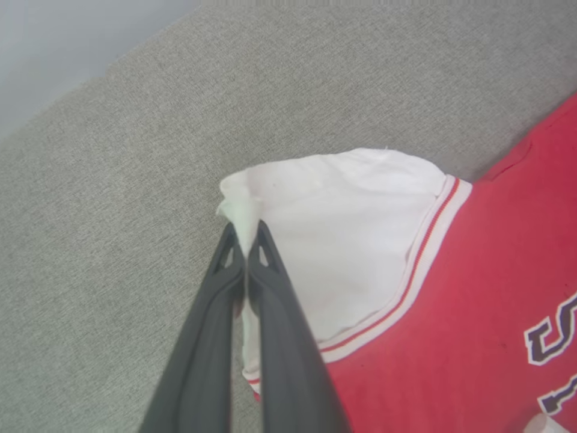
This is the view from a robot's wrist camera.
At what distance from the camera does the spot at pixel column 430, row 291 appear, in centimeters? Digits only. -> 19
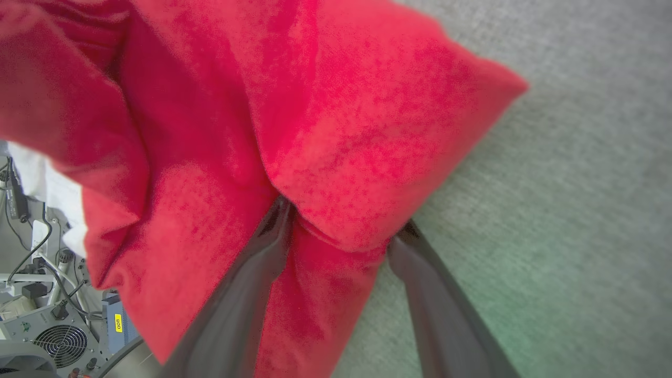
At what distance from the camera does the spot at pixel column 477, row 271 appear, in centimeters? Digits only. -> 7
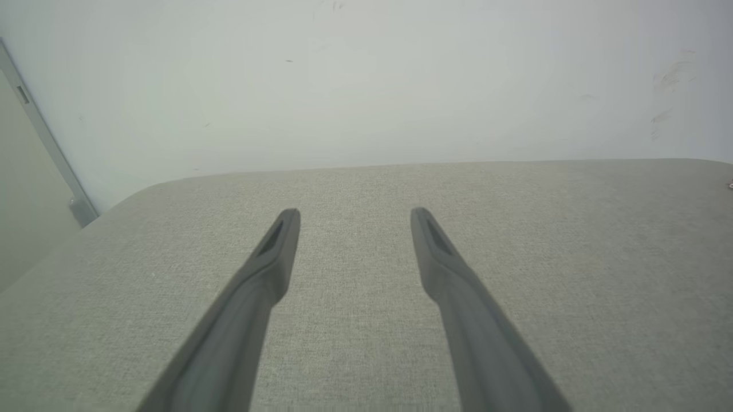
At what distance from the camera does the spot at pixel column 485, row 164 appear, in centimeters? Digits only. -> 47
